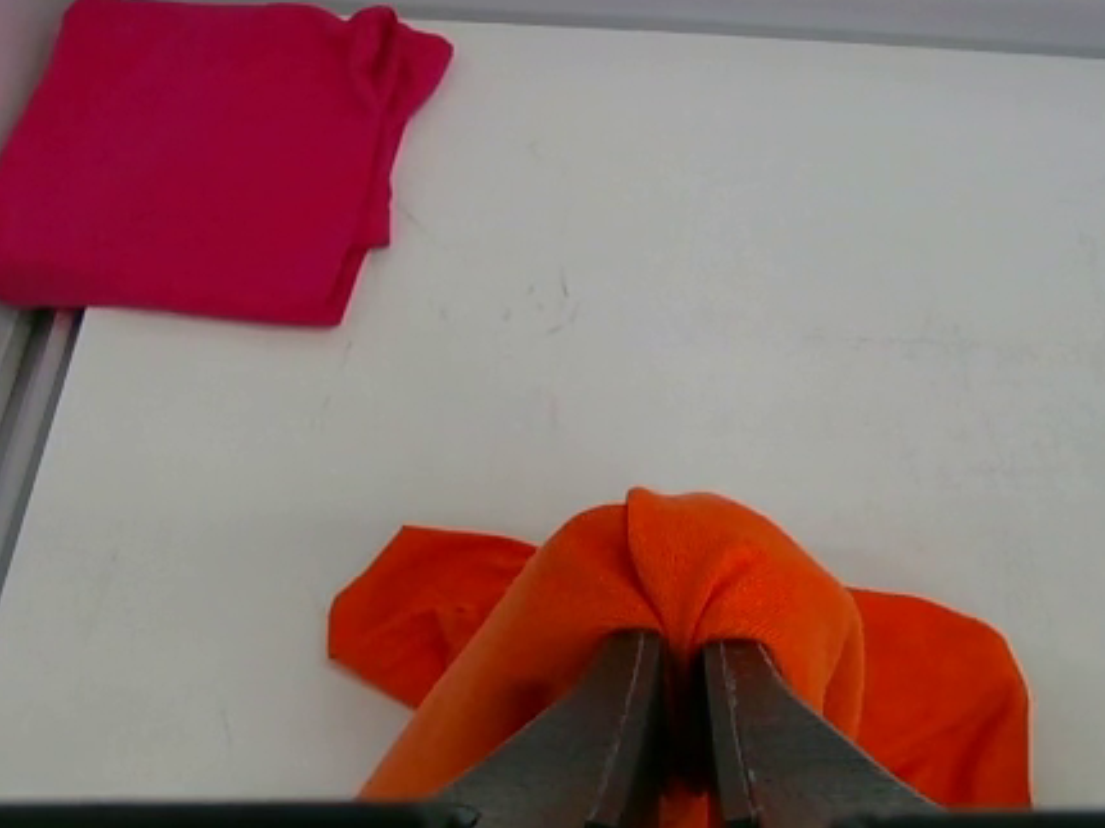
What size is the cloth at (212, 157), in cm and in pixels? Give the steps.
Physical span ≈ 21.5 cm
Edge pixels: (7, 144), (390, 169)
Apparent span = √((390 - 7)² + (169 - 144)²) = 384 px
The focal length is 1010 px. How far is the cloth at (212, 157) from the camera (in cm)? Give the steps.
Distance = focal length × physical span / apparent span = 1010 × 21.5 / 384 = 56.5 cm
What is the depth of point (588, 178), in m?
0.62
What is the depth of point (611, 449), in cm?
53.8
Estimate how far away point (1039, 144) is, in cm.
67.4
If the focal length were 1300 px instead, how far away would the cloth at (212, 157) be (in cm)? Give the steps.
Distance = focal length × physical span / apparent span = 1300 × 21.5 / 384 = 72.8 cm
